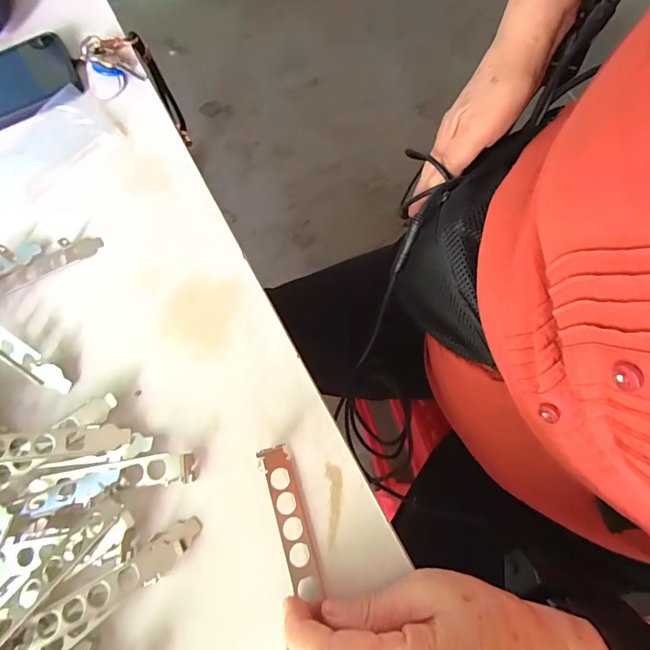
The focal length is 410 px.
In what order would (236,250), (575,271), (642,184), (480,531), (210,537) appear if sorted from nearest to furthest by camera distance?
1. (642,184)
2. (575,271)
3. (210,537)
4. (236,250)
5. (480,531)

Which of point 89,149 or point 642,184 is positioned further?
point 89,149

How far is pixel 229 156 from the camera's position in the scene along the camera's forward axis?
1.182 metres

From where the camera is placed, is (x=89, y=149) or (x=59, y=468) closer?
(x=59, y=468)

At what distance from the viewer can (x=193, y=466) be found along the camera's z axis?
0.276 meters

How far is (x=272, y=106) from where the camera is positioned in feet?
4.009

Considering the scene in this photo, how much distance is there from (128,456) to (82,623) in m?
0.095

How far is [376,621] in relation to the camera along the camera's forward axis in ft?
0.741

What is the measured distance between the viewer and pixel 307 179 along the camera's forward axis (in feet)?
3.854

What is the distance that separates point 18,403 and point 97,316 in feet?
0.264

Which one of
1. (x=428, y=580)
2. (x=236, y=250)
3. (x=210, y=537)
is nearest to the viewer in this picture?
(x=428, y=580)

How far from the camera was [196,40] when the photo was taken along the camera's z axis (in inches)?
52.47

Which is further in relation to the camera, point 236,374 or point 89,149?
point 89,149

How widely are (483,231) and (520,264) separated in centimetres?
6.2

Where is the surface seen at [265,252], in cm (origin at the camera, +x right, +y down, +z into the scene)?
(-16.1, -19.6, 110.4)

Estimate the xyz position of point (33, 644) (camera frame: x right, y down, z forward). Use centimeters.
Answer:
(-17.0, 18.7, 23.7)

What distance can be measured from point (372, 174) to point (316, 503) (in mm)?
1034

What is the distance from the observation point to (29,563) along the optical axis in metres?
0.255

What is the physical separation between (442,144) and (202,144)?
39.18 inches

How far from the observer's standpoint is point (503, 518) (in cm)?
44.4

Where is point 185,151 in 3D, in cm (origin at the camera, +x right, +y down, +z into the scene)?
(-11.9, -14.8, 34.6)

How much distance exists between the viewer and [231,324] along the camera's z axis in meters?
0.307

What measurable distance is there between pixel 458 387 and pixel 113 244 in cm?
31.5
